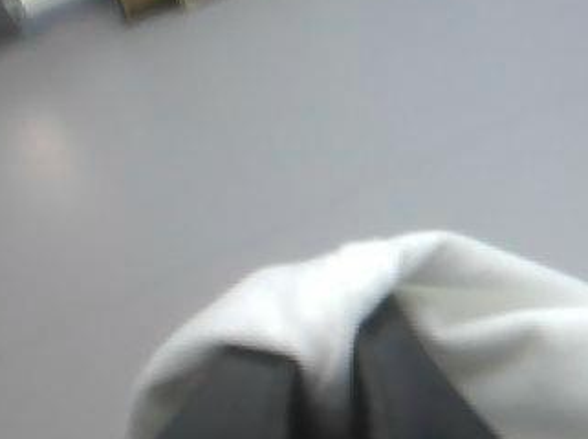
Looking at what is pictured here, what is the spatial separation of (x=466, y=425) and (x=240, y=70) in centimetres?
325.4

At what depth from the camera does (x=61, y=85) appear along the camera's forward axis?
378.0cm

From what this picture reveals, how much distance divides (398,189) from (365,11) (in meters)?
1.240

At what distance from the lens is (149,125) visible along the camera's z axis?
10.367ft

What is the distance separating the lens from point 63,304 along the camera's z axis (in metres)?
2.444

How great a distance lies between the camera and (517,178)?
2179 millimetres

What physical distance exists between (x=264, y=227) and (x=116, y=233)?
497 millimetres

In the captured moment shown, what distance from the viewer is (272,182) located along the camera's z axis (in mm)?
2560

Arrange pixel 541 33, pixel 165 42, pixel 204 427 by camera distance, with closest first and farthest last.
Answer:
pixel 204 427, pixel 541 33, pixel 165 42

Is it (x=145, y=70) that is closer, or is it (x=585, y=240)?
(x=585, y=240)

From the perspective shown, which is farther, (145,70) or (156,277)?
(145,70)

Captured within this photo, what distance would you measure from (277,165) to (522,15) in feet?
3.218

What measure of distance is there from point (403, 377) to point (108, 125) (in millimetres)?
3278

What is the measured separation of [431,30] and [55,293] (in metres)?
1.478

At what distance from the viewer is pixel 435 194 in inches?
88.19

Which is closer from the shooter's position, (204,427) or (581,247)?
(204,427)

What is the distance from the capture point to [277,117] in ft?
9.411

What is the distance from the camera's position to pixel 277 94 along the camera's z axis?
3019 millimetres

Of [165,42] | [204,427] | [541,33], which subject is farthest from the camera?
[165,42]

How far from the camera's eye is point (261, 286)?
11.4 cm

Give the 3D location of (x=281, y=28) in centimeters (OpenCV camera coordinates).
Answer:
(-5.1, -74.7, 347.8)

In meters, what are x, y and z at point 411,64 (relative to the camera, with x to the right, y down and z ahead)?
(0.377, -0.496, 2.865)

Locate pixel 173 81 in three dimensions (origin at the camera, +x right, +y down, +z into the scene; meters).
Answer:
(-0.459, -0.524, 3.413)
